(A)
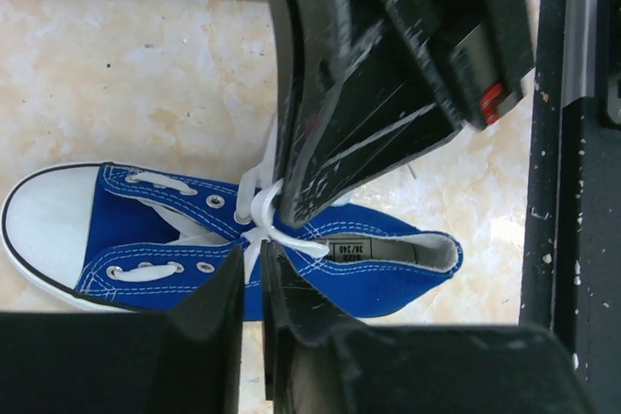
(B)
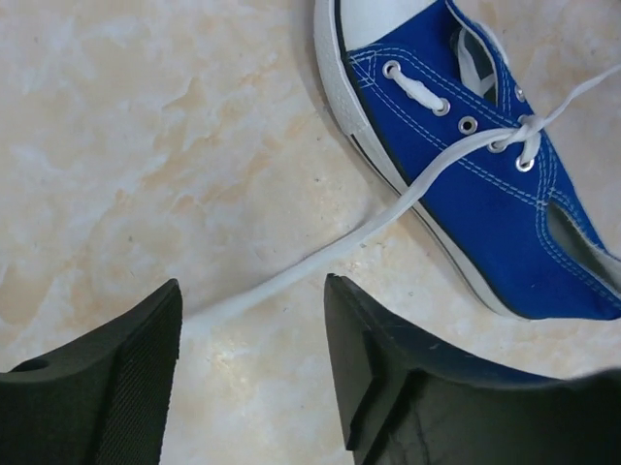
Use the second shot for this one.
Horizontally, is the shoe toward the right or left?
right
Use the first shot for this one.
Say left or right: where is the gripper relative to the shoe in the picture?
right
